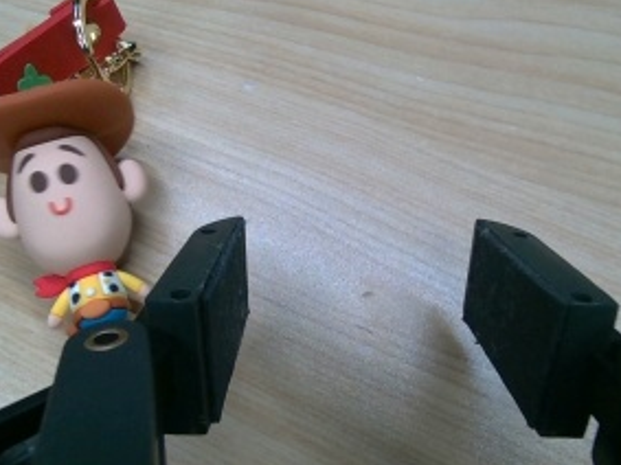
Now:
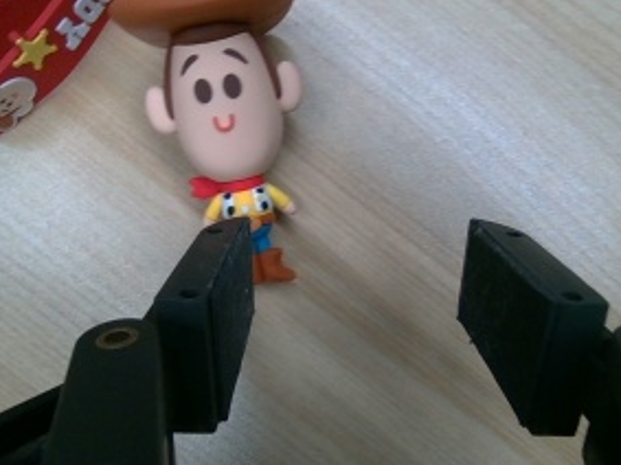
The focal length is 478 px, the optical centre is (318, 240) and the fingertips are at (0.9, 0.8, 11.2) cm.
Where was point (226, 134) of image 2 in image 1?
[63, 217]
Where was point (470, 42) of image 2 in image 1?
[304, 131]
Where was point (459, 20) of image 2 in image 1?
[291, 118]
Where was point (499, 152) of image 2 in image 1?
[349, 207]
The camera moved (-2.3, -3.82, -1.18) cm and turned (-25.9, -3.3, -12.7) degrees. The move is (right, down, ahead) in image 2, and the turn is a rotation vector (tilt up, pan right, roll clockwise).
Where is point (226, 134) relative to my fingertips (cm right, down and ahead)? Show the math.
In image 1: (63, 217)
Lens distortion: small
Without the rotation = (63, 217) rotated by (25.9, 3.3, 12.7) degrees = (98, -80)
Shift in y = -80 - 134 = -214 px
Pixels from centre = -80 - 240 = -320 px
Depth = (focal length * move down - pixels from centre * move ahead) / shift = (478 * (-3.82) - (-320) * (-1.18)) / (-214) = (-1825.96 - 377.6) / (-214) = -2203.56 / (-214) = 10.3 cm
Right of the camera = (x - centre x) * depth / focal length = (226 - 318) * 10.3 / 478 = -2.0 cm
Down from the camera = (y - centre y) * depth / focal length = (134 - 240) * 10.3 / 478 = -2.3 cm
From the fingertips = (right, down, depth) - fingertips = (-2.0, -2.3, 10.3) - (0.9, 0.8, 11.2) = (-2.9, -3.1, -0.9) cm
Would closing now pinch that exact spot? no
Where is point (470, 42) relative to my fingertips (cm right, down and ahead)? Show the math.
In image 1: (304, 131)
Lens distortion: small
Without the rotation = (304, 131) rotated by (25.9, 3.3, 12.7) degrees = (391, -139)
Shift in y = -139 - 42 = -181 px
Pixels from centre = -139 - 240 = -379 px
Depth = (focal length * move down - pixels from centre * move ahead) / shift = (478 * (-3.82) - (-379) * (-1.18)) / (-181) = (-1825.96 - 447.22) / (-181) = -2273.18 / (-181) = 12.6 cm
Right of the camera = (x - centre x) * depth / focal length = (470 - 318) * 12.6 / 478 = 4.0 cm
Down from the camera = (y - centre y) * depth / focal length = (42 - 240) * 12.6 / 478 = -5.2 cm
From the fingertips = (right, down, depth) - fingertips = (4.0, -5.2, 12.6) - (0.9, 0.8, 11.2) = (3.1, -6.0, 1.4) cm
Would closing now pinch that exact spot? no
